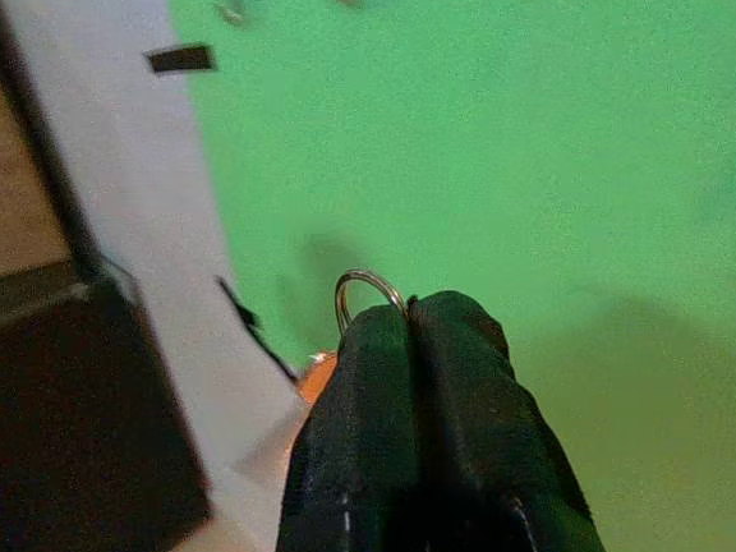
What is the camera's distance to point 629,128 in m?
0.157

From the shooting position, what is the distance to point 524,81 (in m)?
0.176

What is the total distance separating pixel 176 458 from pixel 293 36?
28.66 inches

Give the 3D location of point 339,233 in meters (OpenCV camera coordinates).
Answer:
(-0.017, -0.024, 0.294)

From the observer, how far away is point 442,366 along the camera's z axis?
72 millimetres

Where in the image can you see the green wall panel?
[533,160]

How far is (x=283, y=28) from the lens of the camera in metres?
0.255

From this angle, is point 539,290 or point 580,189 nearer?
point 580,189

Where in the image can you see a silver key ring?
(367, 288)

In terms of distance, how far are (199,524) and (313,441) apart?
3.016 ft

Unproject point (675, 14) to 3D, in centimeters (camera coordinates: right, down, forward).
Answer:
(8.2, -7.0, 13.7)

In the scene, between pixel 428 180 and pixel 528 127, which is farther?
pixel 428 180

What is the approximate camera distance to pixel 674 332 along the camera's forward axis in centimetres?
17.3

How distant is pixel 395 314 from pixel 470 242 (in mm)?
143

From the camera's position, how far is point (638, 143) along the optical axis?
0.157 meters

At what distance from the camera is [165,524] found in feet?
2.670

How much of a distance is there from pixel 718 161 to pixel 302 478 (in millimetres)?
145

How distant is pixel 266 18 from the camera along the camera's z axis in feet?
0.855

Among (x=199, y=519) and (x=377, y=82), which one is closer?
(x=377, y=82)
